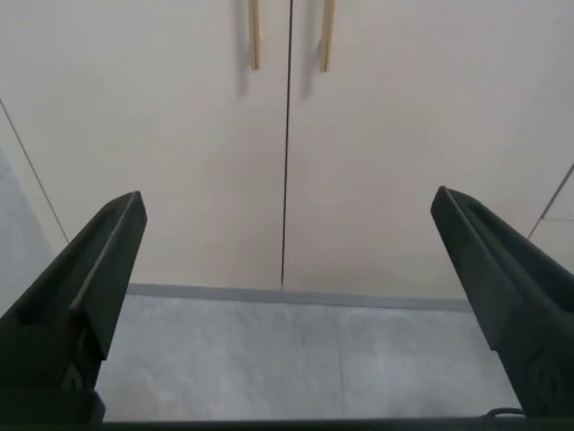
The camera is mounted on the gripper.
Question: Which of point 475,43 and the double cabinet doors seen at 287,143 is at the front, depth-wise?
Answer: Point 475,43.

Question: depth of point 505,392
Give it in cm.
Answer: 76.8 centimetres.

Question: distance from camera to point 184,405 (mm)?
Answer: 721 millimetres.

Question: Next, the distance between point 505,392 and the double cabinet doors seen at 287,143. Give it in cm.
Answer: 64.9 centimetres.

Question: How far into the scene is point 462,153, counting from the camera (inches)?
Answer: 21.9 inches.

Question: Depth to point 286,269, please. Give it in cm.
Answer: 73.4 centimetres.

